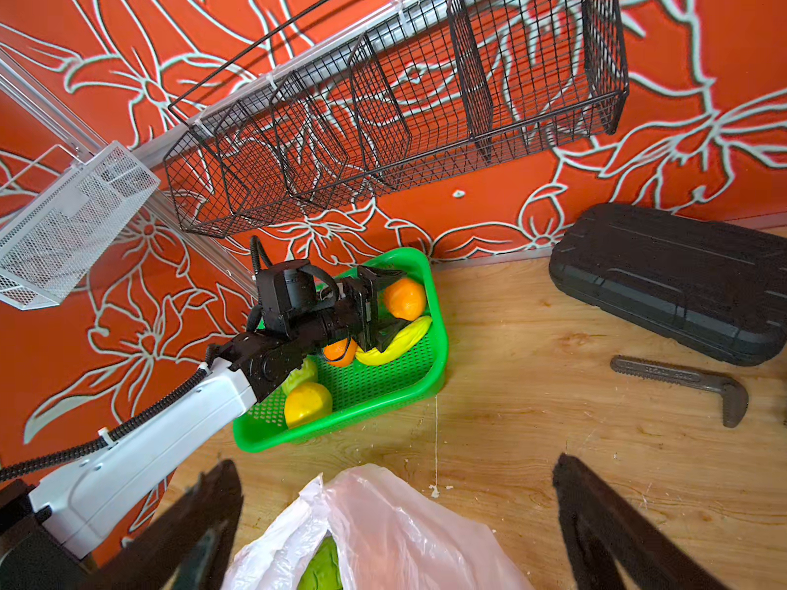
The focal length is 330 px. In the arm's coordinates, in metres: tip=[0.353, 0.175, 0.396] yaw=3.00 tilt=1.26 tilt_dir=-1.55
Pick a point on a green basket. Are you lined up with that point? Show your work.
Green basket: pixel (441, 352)
Spot straight below the gripper: (562, 572)
Error right in the picture ~ -0.070 m
Error up in the picture ~ 0.210 m
Picture right, in the arm's axes = (cos(yaw), sin(yaw)) = (cos(3.00), sin(3.00)) = (-0.990, 0.141)
Picture up, in the arm's axes = (-sin(yaw), cos(yaw)) = (-0.141, -0.990)
Move = error right * picture right + error up * picture up = -0.070 * (-0.990, 0.141) + 0.210 * (-0.141, -0.990) = (0.040, -0.218) m
New position = tip + move = (0.353, 0.175) + (0.040, -0.218) = (0.393, -0.043) m
Length of the move = sqrt(0.040**2 + (-0.218)**2) = 0.222 m
Lined up (within 0.02 m)? 0.222 >= 0.02, so no
